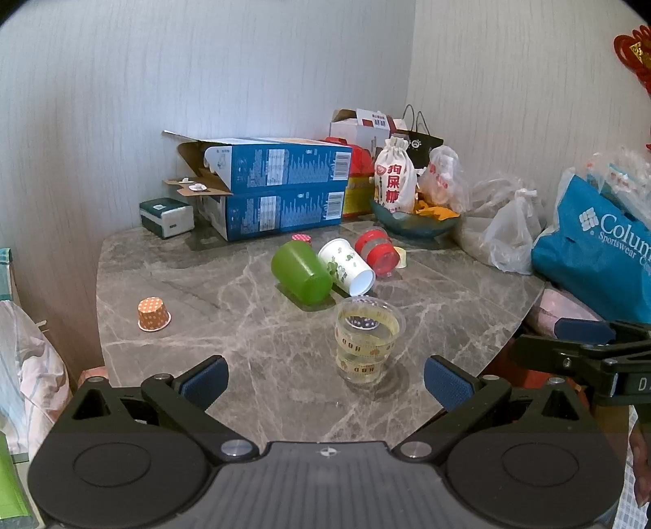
Prompt: Left or right: which way does the white paper cup @ (349, 270) travel to reach the blue bag @ (580, 241) in this shot?
Response: right

Prompt: Moving the blue bag @ (580, 241) horizontally to reach the green plastic cup @ (297, 267): right or left?
Response: left

Prompt: Is the green plastic cup @ (297, 267) too wide to fit between gripper fingers opened all the way to 5 centimetres? Answer yes or no.
Response: Yes

